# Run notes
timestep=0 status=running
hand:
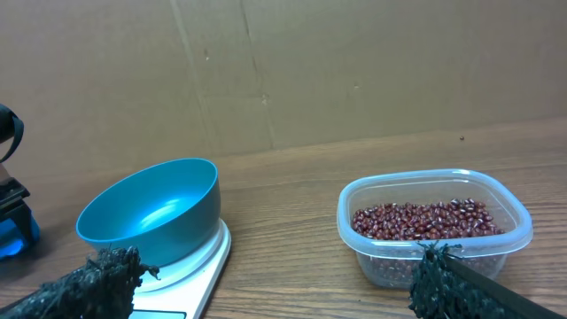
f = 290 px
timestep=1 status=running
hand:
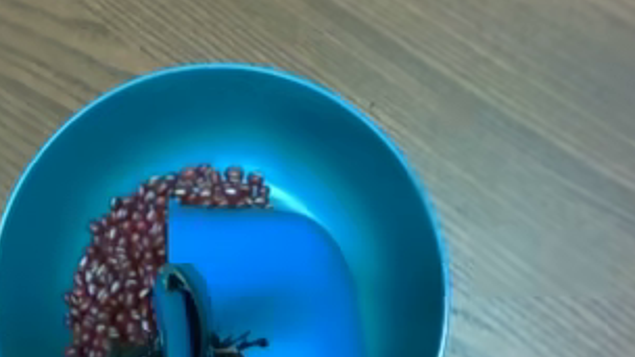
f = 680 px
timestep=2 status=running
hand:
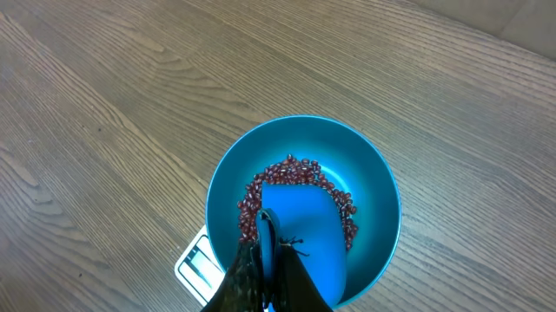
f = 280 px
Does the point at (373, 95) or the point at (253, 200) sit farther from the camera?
The farther one is the point at (373, 95).

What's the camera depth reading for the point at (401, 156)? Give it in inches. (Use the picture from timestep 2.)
It's about 13.2 in away.

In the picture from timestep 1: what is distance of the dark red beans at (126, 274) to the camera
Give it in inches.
Close to 11.4 in.

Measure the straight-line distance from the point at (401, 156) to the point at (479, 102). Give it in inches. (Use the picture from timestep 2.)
Just about 4.5 in.

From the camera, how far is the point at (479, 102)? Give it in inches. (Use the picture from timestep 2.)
It's roughly 13.2 in from the lens.

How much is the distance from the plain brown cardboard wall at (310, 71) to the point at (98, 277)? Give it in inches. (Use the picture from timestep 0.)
The distance is about 21.5 in.

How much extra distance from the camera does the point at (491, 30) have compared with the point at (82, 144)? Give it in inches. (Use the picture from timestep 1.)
Roughly 4.6 in farther from the camera.

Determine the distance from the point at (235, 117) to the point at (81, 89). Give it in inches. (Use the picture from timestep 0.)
Somewhere around 14.9 in.

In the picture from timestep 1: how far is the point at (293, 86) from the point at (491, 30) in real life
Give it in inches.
Approximately 6.6 in.

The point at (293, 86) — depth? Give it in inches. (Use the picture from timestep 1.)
The point at (293, 86) sits about 10.3 in away.

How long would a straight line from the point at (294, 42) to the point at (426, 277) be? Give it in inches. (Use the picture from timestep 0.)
Estimated: 20.8 in.

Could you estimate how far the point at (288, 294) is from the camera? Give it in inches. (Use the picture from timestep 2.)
2.4 in, roughly.

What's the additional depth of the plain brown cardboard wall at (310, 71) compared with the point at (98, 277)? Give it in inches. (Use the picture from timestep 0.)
The plain brown cardboard wall at (310, 71) sits 19.5 in further back.

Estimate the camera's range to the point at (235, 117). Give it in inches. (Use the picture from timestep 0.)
The camera is 25.2 in from the point at (235, 117).

